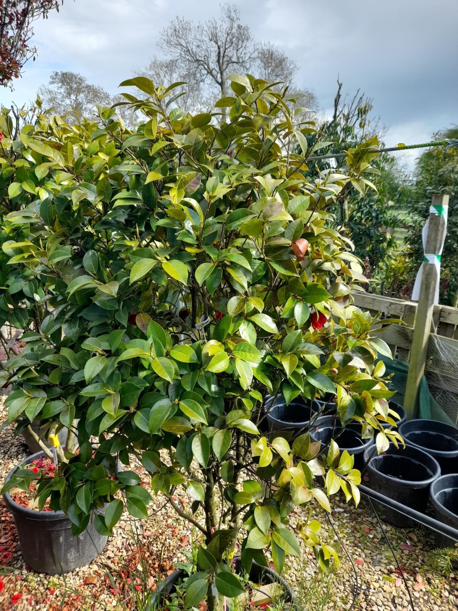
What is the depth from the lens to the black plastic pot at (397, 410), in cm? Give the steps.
Edge pixels: (389, 401), (389, 428)
True size across the line of sight ≈ 21.8 cm
Size in the image = 428 - 401 = 27 px
Focal length ≈ 390 px
Distance from the camera = focal length * true size / size in the image = 390 * 21.8 / 27 = 314.9 cm
